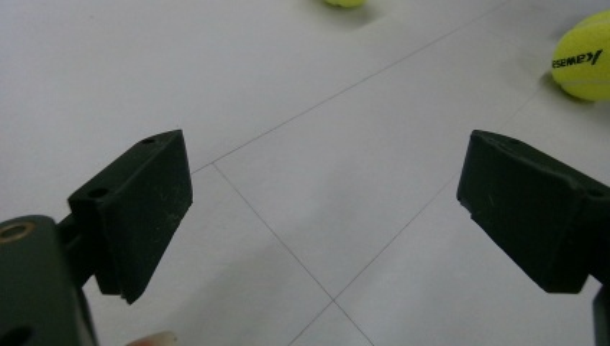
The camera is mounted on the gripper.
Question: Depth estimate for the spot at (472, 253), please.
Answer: around 161 millimetres

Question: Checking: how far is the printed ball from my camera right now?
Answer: around 228 millimetres

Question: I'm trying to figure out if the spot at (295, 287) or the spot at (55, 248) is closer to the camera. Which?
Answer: the spot at (55, 248)

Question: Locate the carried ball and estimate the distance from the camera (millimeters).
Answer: no carried ball in view

